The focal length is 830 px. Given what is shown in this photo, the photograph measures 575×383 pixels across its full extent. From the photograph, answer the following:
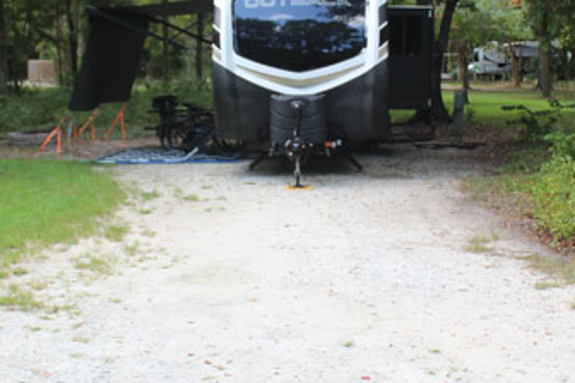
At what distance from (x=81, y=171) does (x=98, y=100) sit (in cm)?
393

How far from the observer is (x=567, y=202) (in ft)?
28.4

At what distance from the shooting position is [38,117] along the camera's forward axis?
23186 mm

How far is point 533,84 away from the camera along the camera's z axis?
2085 inches

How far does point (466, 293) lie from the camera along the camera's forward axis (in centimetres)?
656

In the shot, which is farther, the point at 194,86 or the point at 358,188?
the point at 194,86

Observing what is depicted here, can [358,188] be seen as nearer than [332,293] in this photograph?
No

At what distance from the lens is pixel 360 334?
561 centimetres

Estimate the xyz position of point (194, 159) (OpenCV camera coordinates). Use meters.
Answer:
(-1.70, -0.59, 15.28)

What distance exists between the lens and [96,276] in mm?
7257

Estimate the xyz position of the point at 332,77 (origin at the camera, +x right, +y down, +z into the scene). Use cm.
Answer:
(69, -173, 1249)

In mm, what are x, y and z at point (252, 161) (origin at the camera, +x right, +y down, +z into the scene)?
(-606, -534, 14567)

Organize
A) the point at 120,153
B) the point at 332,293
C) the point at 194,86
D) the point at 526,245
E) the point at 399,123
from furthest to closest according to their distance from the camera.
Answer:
the point at 194,86 → the point at 399,123 → the point at 120,153 → the point at 526,245 → the point at 332,293

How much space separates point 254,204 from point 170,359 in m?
5.58

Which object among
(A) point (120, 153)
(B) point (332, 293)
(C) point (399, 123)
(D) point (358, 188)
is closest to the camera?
(B) point (332, 293)

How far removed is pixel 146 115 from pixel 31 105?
3.42 m

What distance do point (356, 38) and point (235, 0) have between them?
1996 millimetres

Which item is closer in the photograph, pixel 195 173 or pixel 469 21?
pixel 195 173

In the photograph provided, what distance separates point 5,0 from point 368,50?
27.9 meters

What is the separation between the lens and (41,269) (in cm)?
743

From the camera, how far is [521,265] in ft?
24.3

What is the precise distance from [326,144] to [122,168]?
155 inches

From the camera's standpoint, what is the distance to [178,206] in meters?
10.7
